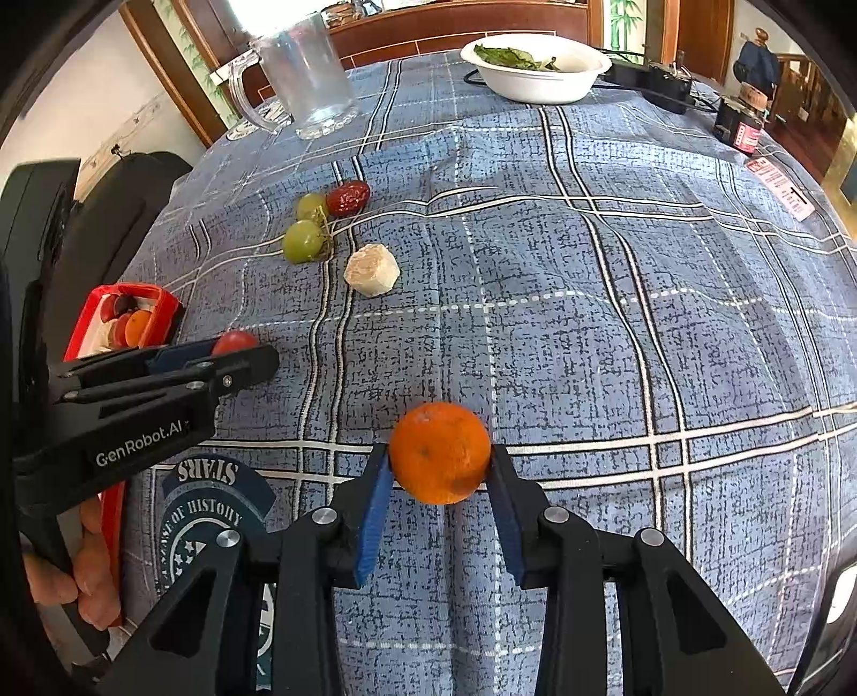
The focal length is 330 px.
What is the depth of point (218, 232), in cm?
22.9
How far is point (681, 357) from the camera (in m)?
0.12
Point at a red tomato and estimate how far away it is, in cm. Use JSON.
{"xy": [236, 339], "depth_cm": 15.0}
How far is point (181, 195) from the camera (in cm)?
30.9
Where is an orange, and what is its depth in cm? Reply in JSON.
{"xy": [438, 448], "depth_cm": 10.4}
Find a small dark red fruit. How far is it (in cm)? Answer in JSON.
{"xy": [346, 199], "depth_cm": 19.2}
